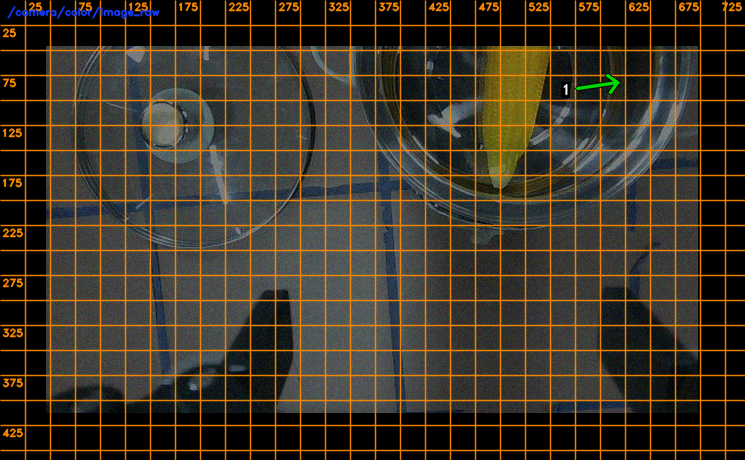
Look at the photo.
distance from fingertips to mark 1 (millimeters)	331
